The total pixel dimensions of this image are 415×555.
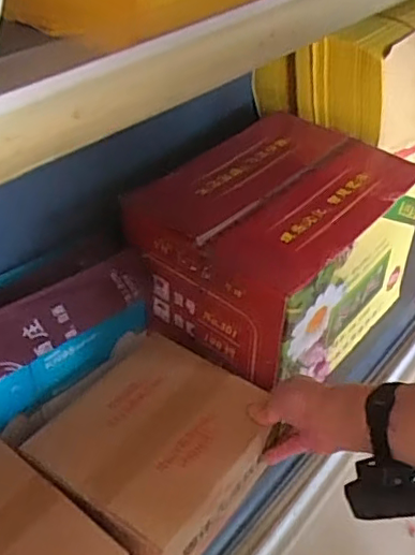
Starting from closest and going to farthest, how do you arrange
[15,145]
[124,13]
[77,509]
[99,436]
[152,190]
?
[15,145], [124,13], [77,509], [99,436], [152,190]

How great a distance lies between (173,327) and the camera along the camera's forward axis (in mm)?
739

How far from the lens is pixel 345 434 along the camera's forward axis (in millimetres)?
540

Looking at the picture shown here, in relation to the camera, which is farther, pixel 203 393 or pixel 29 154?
pixel 203 393

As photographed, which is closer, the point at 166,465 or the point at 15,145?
the point at 15,145

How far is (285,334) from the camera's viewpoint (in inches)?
24.66

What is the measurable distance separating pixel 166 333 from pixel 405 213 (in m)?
0.31

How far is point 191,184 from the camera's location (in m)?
0.70

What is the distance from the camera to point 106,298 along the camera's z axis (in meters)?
0.67

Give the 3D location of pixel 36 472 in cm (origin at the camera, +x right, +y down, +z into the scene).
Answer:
(-15.1, 17.4, 57.6)

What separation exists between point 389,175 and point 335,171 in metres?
0.06

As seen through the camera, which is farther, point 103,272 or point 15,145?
point 103,272

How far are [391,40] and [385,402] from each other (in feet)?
1.51

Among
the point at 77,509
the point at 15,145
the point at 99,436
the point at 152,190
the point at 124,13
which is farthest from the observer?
the point at 152,190

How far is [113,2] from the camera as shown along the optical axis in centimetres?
33.7

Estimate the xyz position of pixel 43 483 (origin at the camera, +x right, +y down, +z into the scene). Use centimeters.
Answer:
(-14.4, 18.1, 57.0)

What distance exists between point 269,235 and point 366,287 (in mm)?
162

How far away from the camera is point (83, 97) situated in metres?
0.31

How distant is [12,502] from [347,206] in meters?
0.44

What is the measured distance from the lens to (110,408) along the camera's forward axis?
25.54 inches

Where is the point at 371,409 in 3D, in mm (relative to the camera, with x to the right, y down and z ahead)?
(130, 104, 497)

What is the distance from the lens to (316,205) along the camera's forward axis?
2.270 ft

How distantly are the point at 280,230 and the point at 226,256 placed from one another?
7.4 centimetres
